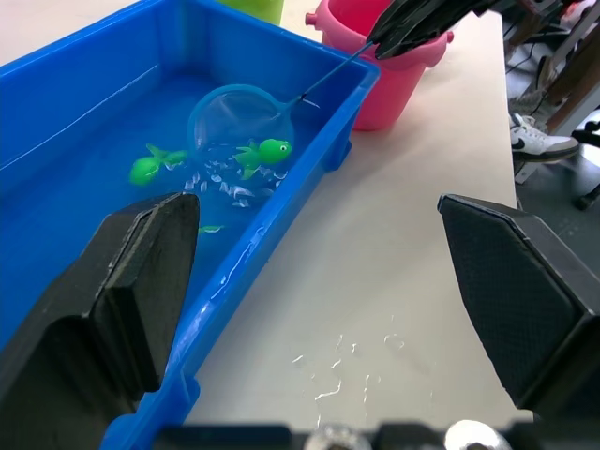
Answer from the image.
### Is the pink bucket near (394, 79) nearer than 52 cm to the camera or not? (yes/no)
yes

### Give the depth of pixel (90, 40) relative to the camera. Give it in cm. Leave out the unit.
23.7

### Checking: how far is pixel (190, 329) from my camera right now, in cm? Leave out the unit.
13.9

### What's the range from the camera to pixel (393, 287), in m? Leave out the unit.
0.250

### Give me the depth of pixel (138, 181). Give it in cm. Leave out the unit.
24.0

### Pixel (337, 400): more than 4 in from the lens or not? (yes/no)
yes

